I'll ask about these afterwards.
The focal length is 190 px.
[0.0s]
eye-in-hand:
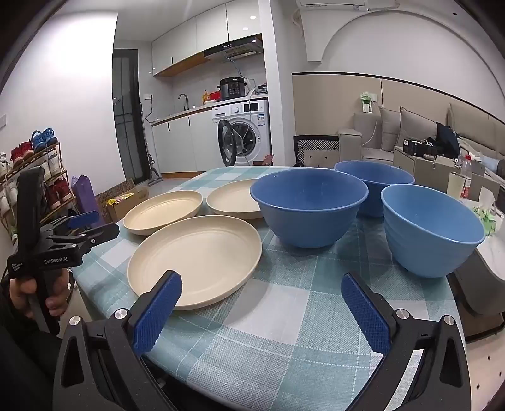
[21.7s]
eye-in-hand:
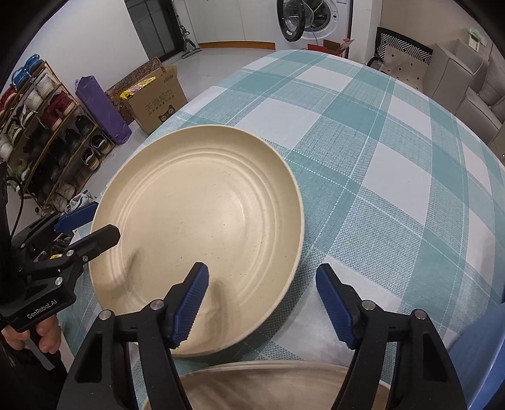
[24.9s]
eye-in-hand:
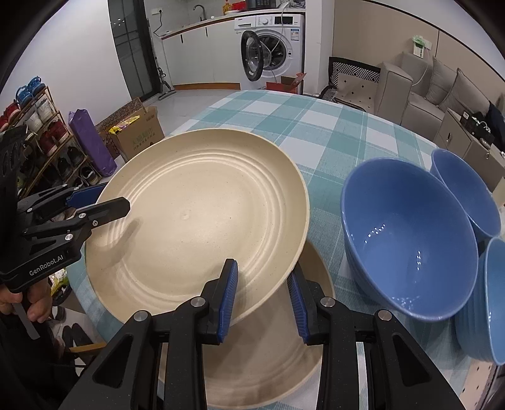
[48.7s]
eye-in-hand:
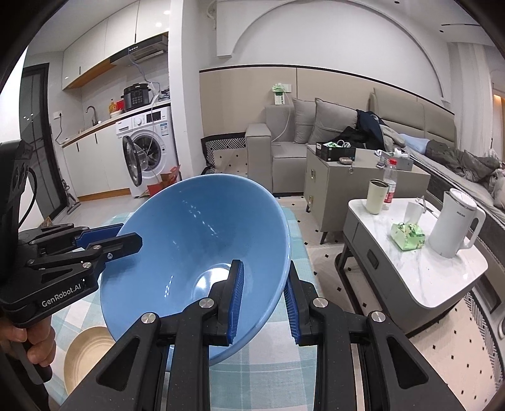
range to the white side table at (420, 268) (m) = 0.45
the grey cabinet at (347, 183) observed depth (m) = 0.84
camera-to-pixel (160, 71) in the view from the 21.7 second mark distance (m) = 0.74
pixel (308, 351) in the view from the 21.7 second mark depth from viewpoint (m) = 0.11
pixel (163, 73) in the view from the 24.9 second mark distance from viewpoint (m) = 1.74
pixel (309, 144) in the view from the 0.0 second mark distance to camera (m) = 2.11
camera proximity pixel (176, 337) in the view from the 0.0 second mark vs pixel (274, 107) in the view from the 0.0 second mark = pixel (176, 337) in the view from the 0.0 second mark
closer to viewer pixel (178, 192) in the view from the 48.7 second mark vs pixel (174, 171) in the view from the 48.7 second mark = pixel (178, 192) in the view from the 48.7 second mark
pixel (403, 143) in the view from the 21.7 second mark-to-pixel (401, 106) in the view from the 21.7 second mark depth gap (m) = 0.03
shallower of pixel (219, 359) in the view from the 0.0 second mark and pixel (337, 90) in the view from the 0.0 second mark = pixel (219, 359) in the view from the 0.0 second mark
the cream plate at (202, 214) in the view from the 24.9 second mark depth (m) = 0.16
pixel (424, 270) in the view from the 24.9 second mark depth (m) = 0.15
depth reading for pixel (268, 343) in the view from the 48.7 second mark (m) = 0.26
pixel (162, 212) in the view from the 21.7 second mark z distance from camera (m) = 0.16
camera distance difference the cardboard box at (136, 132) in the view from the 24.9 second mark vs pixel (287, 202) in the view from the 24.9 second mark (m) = 0.77
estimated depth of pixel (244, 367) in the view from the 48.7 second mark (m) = 0.23
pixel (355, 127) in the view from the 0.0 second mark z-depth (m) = 1.71
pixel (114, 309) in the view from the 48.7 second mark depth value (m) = 0.11
